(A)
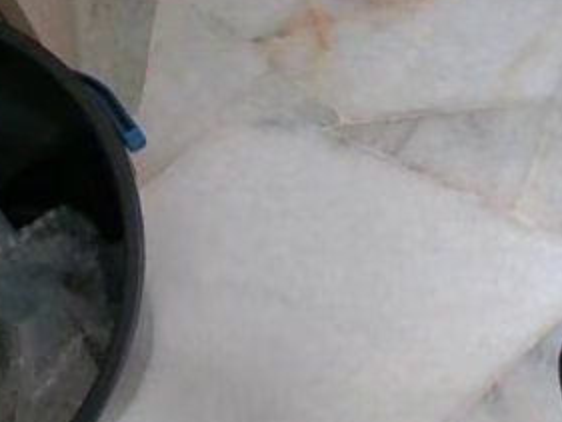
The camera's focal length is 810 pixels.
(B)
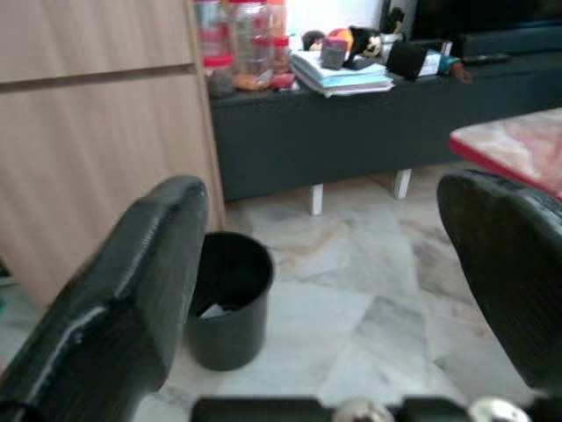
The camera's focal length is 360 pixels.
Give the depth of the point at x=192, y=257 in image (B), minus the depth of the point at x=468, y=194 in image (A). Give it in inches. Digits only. -24.3
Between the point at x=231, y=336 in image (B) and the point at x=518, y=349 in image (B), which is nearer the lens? point at x=518, y=349 in image (B)
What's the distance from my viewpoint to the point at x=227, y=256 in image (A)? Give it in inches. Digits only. 26.9
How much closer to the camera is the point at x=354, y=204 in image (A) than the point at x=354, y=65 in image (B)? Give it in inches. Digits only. 15.8
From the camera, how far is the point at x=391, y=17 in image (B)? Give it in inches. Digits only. 55.3
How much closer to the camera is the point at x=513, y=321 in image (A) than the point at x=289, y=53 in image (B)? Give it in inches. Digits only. 22.0
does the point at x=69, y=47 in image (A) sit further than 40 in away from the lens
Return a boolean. False
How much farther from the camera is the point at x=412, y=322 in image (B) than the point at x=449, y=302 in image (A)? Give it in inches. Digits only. 15.1
